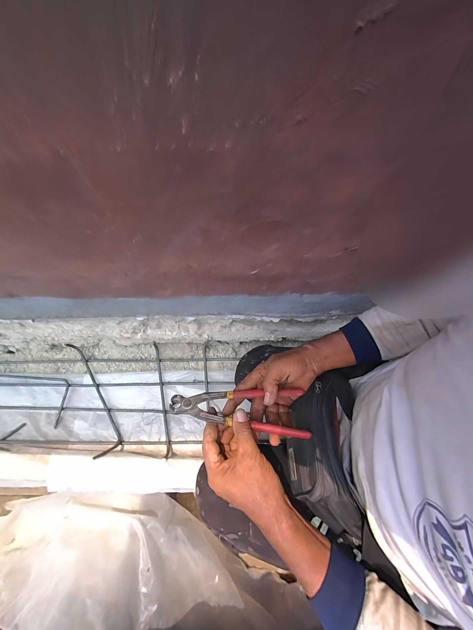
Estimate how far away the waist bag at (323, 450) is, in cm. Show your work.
Edge pixels: (325, 372), (338, 534)
Actual size ≈ 26.9 cm
Apparent size = sqrt((338 - 325)^2 + (534 - 372)^2) = 163 px
Focal length ≈ 230 px
Depth = focal length * actual size / apparent size = 230 * 26.9 / 163 = 38.0 cm
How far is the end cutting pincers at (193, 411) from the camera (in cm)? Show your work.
Edge pixels: (169, 406), (311, 433)
Actual size ≈ 23.5 cm
Apparent size = sqrt((311 - 169)^2 + (433 - 406)^2) = 145 px
Depth = focal length * actual size / apparent size = 230 * 23.5 / 145 = 37.3 cm
